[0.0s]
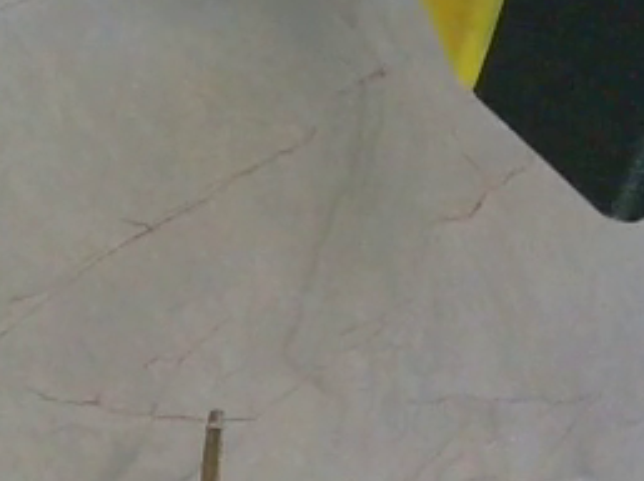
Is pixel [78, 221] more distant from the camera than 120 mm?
Yes
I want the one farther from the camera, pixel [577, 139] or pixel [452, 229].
Pixel [452, 229]
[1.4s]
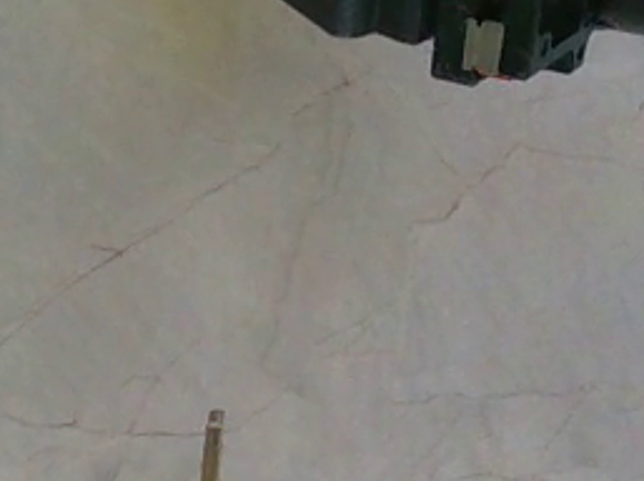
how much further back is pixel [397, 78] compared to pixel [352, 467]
44 mm
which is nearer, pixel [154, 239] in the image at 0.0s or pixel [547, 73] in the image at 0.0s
Pixel [547, 73] in the image at 0.0s
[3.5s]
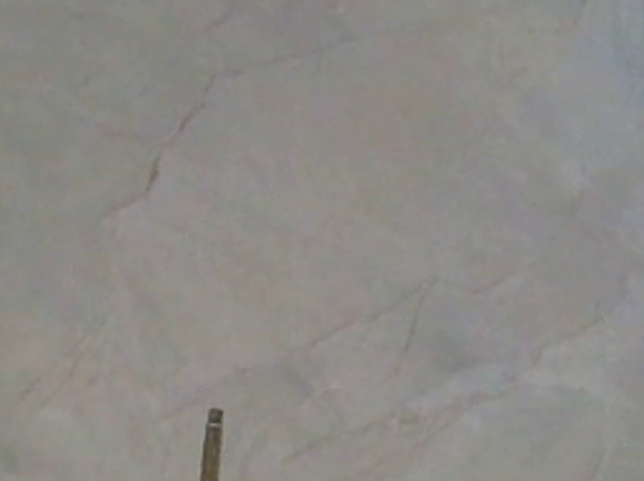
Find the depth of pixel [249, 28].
304 mm
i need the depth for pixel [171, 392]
223 mm
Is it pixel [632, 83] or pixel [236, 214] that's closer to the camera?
Pixel [236, 214]
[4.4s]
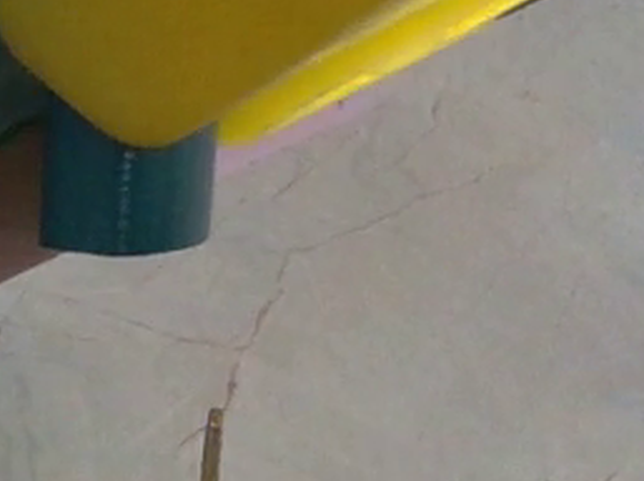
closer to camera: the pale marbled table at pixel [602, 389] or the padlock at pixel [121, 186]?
The padlock
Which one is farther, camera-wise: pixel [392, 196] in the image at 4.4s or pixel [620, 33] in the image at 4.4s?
Pixel [620, 33] in the image at 4.4s
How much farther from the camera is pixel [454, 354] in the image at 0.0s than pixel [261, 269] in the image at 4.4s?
45 mm
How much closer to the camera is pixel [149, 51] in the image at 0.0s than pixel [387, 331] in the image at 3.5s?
55 mm
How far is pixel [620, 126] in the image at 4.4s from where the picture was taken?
380 mm
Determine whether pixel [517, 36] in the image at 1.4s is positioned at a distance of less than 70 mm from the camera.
No
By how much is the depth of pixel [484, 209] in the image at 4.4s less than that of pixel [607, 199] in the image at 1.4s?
71 mm
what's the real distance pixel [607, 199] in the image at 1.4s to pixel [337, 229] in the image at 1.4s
147 mm
